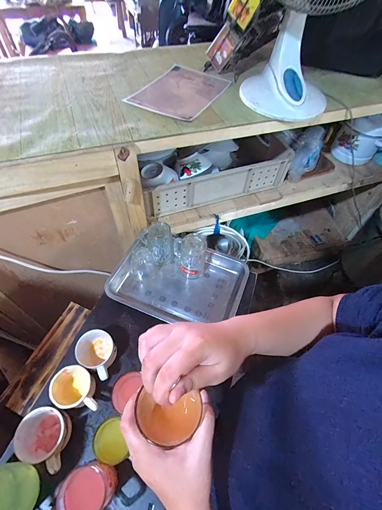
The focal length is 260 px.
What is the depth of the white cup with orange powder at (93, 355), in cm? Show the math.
Edge pixels: (79, 338), (112, 362)
Physical size ≈ 9.6 cm
Size in the image = √((112 - 79)² + (362 - 338)²) = 41 px
Depth = focal length · physical size / size in the image = 260 · 9.6 / 41 = 60.9 cm
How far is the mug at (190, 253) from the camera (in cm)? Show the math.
Edge pixels: (191, 233), (191, 278)
Physical size ≈ 12.7 cm
Size in the image = 278 - 233 = 45 px
Depth = focal length · physical size / size in the image = 260 · 12.7 / 45 = 73.4 cm
